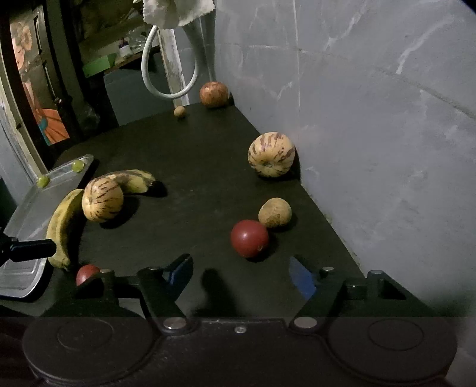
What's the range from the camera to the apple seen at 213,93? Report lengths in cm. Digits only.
43.5
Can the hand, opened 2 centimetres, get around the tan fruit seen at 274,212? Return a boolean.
false
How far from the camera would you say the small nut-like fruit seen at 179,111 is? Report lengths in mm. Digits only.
438
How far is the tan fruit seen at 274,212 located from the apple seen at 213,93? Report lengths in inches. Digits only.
14.0
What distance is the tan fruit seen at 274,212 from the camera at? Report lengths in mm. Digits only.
192
